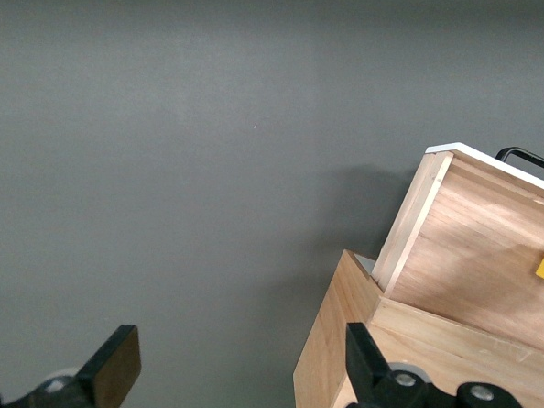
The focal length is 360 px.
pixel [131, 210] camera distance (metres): 0.601
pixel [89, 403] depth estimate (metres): 0.092
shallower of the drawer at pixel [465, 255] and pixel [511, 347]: pixel [511, 347]
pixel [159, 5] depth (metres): 0.549
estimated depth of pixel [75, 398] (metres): 0.097
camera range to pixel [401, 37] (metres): 0.557
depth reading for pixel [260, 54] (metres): 0.561
